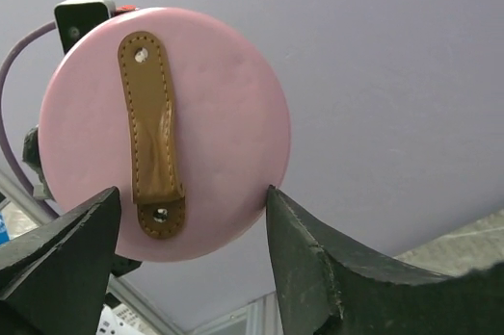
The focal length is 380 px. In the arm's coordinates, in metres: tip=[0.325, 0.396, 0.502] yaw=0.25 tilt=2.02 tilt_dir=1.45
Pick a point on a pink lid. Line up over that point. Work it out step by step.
Pink lid: at (164, 162)
Going straight down, the gripper lands at: (191, 196)
Offset right in the picture ≈ 0.003 m
Offset up in the picture ≈ -0.008 m, after correcting for the viewing angle (in raw pixels, the point is above the landing spot)
Picture right, in the arm's axes = (cos(yaw), sin(yaw)) = (cos(0.25), sin(0.25)) = (0.969, 0.247)
Picture up, in the arm's axes = (-sin(yaw), cos(yaw)) = (-0.247, 0.969)
Move = offset right × picture right + offset up × picture up = 0.003 × (0.969, 0.247) + (-0.008) × (-0.247, 0.969) = (0.005, -0.007) m
Target = tip + move = (0.325, 0.396) + (0.005, -0.007) = (0.330, 0.389) m
Length of the move = √(0.005² + (-0.007)²) = 0.009 m
Lined up to begin with (within 0.02 m)? 0.009 < 0.02, so yes
